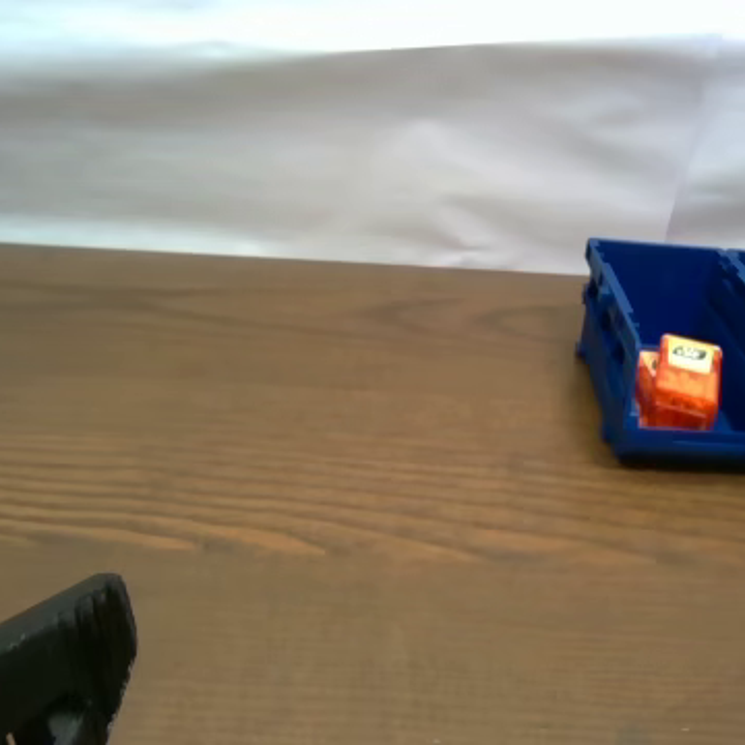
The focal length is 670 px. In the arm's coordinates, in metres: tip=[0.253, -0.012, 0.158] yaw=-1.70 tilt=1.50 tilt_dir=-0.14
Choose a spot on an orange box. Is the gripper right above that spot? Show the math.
Orange box: pixel (686, 394)
Spot straight below the gripper: below the picture
Offset right in the picture ≈ 0.133 m
Offset up in the picture ≈ 0.270 m
Picture right, in the arm's axes = (cos(yaw), sin(yaw)) = (cos(-1.70), sin(-1.70)) = (-0.129, -0.992)
Picture up, in the arm's axes = (-sin(yaw), cos(yaw)) = (0.992, -0.129)
Move = offset right × picture right + offset up × picture up = 0.133 × (-0.129, -0.992) + 0.270 × (0.992, -0.129) = (0.251, -0.167) m
New position = tip + move = (0.253, -0.012) + (0.251, -0.167) = (0.504, -0.179) m
Length of the move = √(0.251² + (-0.167)²) = 0.301 m
Lined up (within 0.02 m)? 0.301 ≥ 0.02, so no
